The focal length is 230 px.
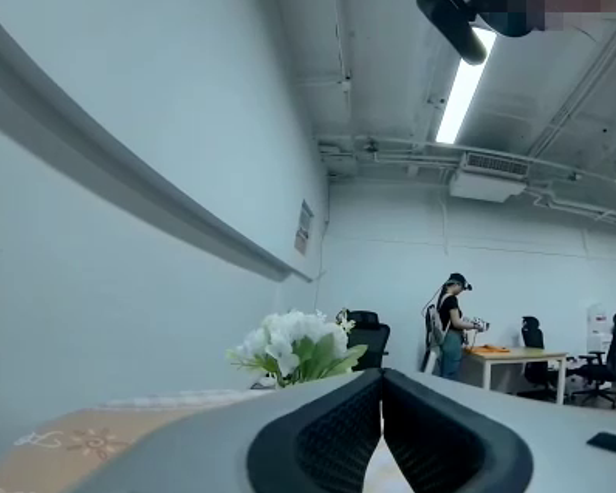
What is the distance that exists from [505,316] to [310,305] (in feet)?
8.80

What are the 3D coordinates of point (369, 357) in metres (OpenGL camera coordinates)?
(0.530, -1.054, -1.998)

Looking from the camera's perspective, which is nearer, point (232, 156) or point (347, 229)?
point (232, 156)

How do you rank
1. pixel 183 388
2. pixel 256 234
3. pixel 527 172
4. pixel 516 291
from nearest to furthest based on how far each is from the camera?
pixel 183 388 < pixel 256 234 < pixel 527 172 < pixel 516 291

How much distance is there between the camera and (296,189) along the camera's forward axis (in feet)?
7.75

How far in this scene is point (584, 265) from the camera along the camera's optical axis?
6.626 feet

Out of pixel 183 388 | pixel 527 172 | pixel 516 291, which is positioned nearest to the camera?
pixel 183 388

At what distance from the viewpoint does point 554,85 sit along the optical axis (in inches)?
50.44

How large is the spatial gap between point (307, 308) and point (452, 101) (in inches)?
106.90

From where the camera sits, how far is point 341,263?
124.68 inches

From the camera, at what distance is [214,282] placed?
5.097ft

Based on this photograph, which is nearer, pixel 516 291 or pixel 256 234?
pixel 256 234

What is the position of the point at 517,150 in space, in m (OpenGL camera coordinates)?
(2.831, 1.445, -2.281)

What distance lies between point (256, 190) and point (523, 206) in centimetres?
380.7

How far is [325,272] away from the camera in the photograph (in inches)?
125.34

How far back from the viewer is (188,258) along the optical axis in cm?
133.7

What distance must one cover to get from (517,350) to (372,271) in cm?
207.5

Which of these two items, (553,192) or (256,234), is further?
(553,192)

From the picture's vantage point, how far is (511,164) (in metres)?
2.07

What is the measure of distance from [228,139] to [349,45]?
1453 mm

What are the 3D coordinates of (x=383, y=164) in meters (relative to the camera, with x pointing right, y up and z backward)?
(1.116, 1.303, -3.399)

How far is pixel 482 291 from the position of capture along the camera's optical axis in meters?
2.52

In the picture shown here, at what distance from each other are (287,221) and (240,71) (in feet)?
4.18
